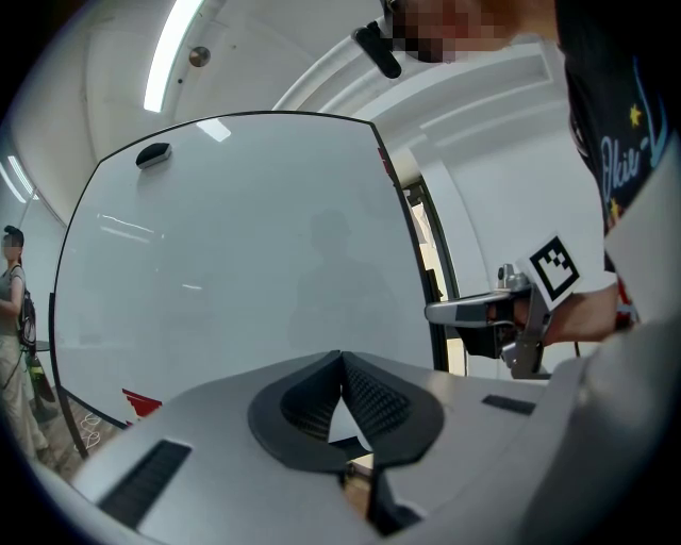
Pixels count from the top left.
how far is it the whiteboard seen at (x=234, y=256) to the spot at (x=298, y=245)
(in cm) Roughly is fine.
about 12 cm
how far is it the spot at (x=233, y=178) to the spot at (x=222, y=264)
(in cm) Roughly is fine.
about 21 cm
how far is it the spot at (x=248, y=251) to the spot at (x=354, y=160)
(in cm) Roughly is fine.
about 36 cm
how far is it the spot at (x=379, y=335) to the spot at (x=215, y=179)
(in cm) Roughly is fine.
about 49 cm
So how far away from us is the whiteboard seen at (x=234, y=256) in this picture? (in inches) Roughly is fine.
about 10 in
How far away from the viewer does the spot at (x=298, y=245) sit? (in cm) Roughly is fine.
about 30 cm
